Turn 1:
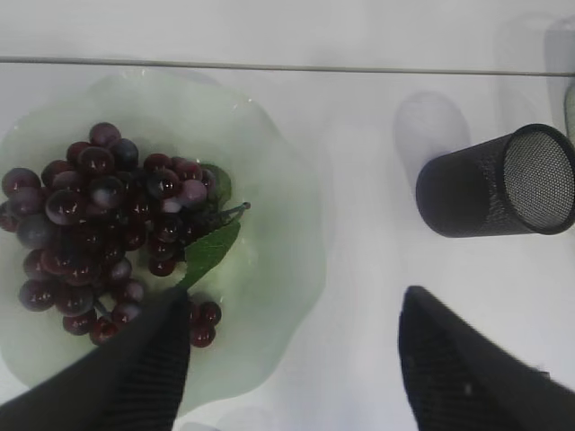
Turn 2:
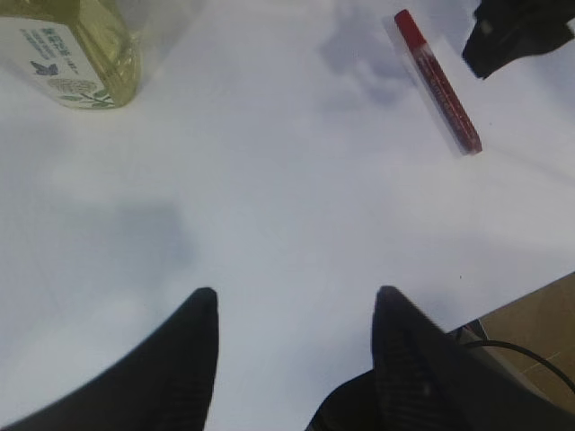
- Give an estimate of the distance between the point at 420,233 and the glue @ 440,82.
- 12.4 centimetres or so.
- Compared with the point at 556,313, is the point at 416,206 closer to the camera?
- yes
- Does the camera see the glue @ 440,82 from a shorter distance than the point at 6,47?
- no
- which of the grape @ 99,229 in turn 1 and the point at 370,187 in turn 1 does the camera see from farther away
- I'd go with the point at 370,187 in turn 1.
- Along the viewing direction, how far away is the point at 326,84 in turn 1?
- 39.3 centimetres from the camera.
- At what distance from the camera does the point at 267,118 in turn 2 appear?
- It's roughly 34.4 centimetres from the lens.
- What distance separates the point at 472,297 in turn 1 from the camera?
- About 42.0 centimetres from the camera.
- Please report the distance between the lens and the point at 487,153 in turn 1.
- Depth: 33.9 centimetres.
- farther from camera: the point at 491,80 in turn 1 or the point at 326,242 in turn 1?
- The farther one is the point at 491,80 in turn 1.
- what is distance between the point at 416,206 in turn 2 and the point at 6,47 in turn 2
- Roughly 28.8 centimetres.
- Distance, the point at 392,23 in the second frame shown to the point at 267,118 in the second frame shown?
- It comes to 13.5 centimetres.
